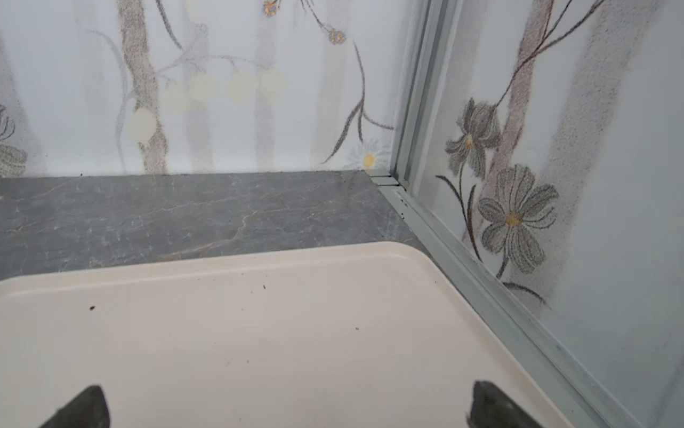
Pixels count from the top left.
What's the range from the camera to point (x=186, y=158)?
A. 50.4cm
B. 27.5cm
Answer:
A.
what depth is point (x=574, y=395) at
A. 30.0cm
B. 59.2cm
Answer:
A.
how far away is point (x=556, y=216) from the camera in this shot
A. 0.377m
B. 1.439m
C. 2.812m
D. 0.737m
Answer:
A.
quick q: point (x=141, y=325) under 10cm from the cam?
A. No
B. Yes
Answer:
A.
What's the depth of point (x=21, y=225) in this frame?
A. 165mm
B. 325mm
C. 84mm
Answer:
B.
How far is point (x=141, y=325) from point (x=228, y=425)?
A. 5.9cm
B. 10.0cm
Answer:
B.
